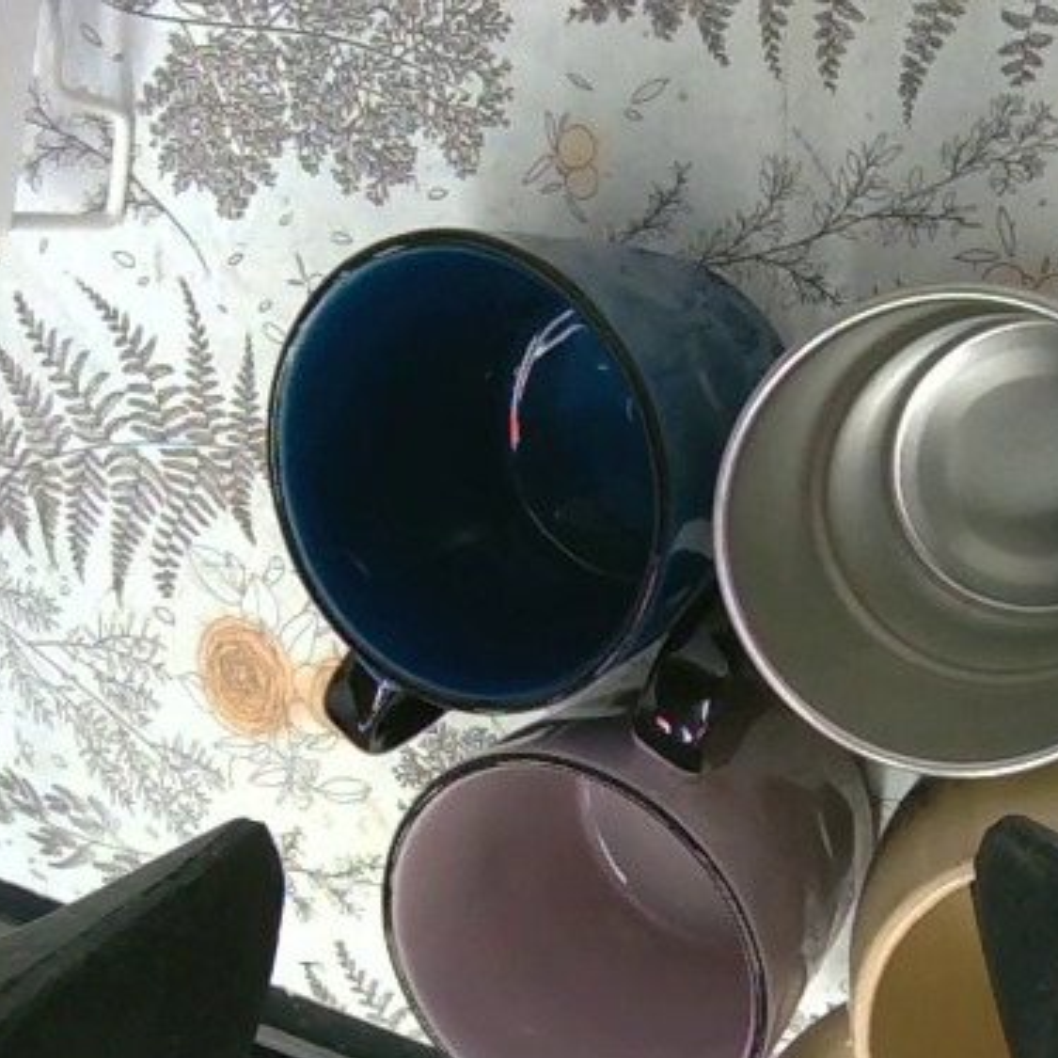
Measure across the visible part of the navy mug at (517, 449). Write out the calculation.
True size ≈ 8.7 cm
Endpoints: (492, 709), (539, 238)
Size in pixels = √((539 - 492)² + (709 - 238)²) = 473 px
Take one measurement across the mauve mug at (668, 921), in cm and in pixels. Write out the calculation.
True size ≈ 8.4 cm
Endpoints: (433, 785), (800, 997)
Size in pixels = √((800 - 433)² + (997 - 785)²) = 424 px
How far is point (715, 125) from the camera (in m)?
0.269
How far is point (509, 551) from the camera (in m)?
0.293
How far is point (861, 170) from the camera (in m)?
0.259
